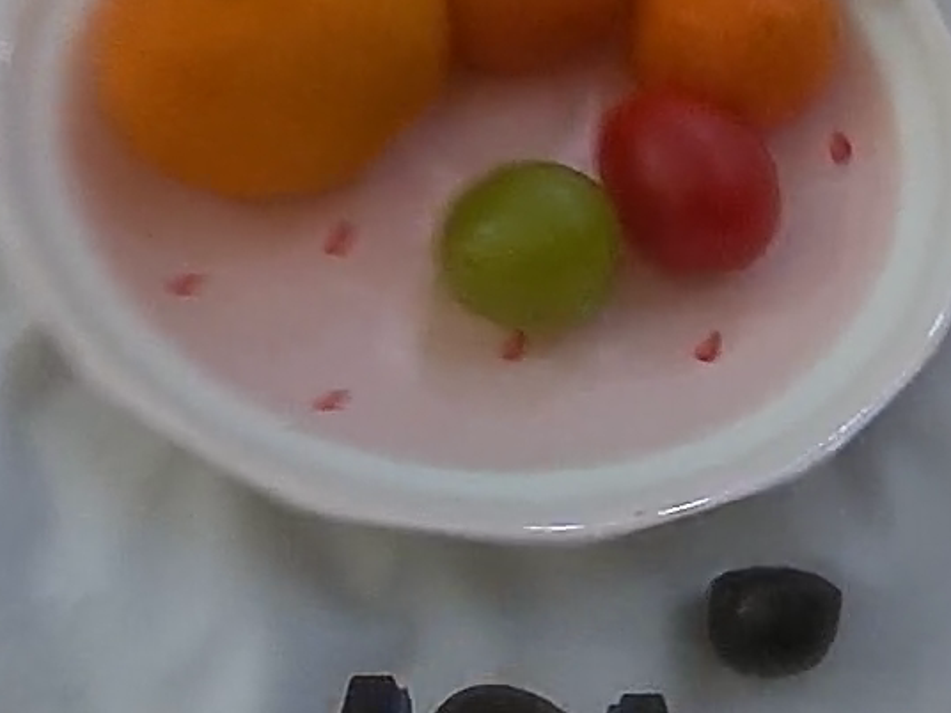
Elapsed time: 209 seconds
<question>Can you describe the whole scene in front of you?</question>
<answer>A white-rimmed dish with a pinkish middle and small red marks sits on a whitish, uneven-looking surface. Orange round items are at the far side of the dish, with a green round item and a red oval one nearer its middle. Outside the dish lies a small dark rounded object, and dark parts that may belong to the gripper show at the bottom edge.</answer>
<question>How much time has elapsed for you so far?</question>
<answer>209 seconds</answer>
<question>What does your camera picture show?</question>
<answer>It shows a pale dish with a pinkish center holding orange fruit, a green grape and a red grape-like item, with a small dark object on the whitish surface beside it.</answer>
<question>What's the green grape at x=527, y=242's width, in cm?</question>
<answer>3.2cm</answer>
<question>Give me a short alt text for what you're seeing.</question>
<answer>Colorful round fruit on a white-rimmed dish with small red marks.</answer>
